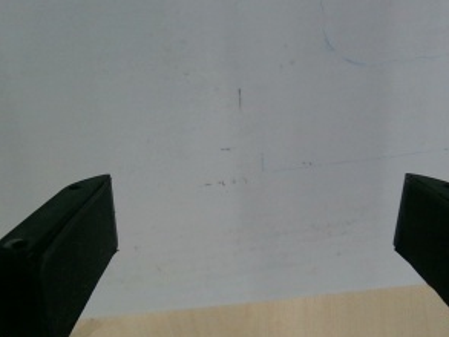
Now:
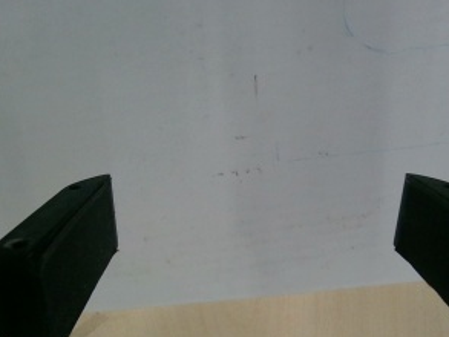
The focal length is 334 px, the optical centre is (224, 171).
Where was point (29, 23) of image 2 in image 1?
[20, 42]
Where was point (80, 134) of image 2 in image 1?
[71, 147]
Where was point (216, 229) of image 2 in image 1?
[205, 237]
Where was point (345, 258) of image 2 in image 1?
[332, 264]
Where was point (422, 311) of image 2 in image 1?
[409, 315]
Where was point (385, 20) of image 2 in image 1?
[364, 35]
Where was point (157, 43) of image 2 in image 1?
[143, 60]
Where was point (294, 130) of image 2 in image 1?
[279, 142]
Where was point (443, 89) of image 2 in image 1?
[423, 100]
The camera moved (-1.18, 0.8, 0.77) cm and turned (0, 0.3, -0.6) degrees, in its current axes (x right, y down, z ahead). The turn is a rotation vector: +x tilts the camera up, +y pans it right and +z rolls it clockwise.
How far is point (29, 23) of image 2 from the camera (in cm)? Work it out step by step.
Match in image 1: (20, 42)
Lens distortion: small
Corrected for the turn = (20, 42) rotated by (0, -0.3, 0.6) degrees = (19, 39)
Shift in y = 39 - 23 = 16 px
Pixels from centre = 39 - 171 = -132 px
Depth = (focal length · move down - pixels from centre · move ahead) / shift = (334 · 0.8 - (-132) · 0.77) / 16 = (267.2 - (-101.64)) / 16 = 368.84 / 16 = 23.1 cm
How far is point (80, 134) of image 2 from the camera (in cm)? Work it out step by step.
Match in image 1: (71, 147)
Lens distortion: small
Corrected for the turn = (71, 147) rotated by (0, -0.3, 0.6) degrees = (69, 145)
Shift in x = 69 - 80 = -11 px
Pixels from centre = 69 - 224 = -155 px
Depth = (focal length · move right - pixels from centre · move ahead) / shift = (334 · (-1.18) - (-155) · 0.77) / (-11) = (-394.12 - (-119.35)) / (-11) = -274.77 / (-11) = 25.0 cm
